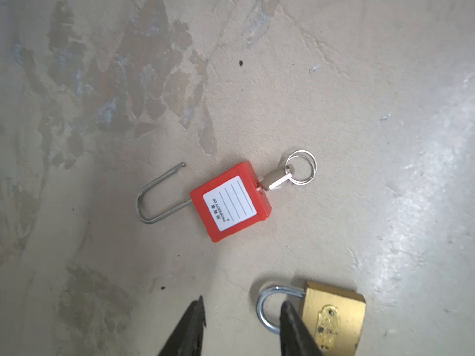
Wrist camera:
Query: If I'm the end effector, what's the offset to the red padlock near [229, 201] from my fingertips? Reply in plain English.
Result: To get to the red padlock near [229, 201]: 0.7 cm to the left, 1.4 cm up and 6.8 cm forward.
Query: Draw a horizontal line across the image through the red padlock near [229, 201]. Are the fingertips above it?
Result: No.
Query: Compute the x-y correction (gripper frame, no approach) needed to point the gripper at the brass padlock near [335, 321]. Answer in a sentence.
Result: To center the brass padlock near [335, 321] on the tool axis, the gripper moves 6.4 cm to the right and 5.4 cm down.
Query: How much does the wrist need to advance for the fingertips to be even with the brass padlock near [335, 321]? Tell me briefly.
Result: Approximately 3.3 cm.
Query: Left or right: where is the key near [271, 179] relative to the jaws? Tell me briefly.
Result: Right, that's it.
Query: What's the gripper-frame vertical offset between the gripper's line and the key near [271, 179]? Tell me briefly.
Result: 2.2 cm up in the tool frame.
